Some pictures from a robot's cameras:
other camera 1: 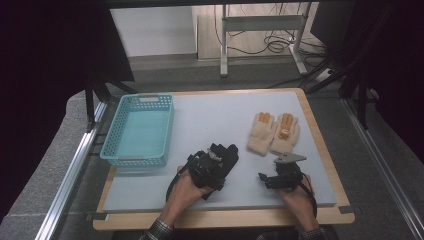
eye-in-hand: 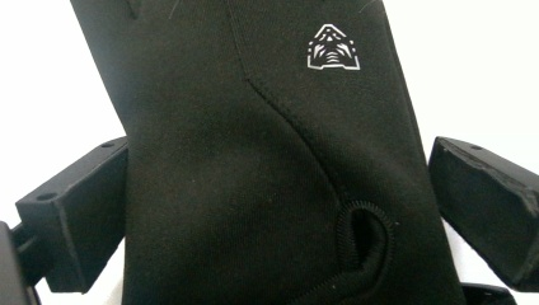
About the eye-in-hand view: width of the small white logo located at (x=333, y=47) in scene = 0.5 in.
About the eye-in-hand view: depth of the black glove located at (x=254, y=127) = 2.9 in.
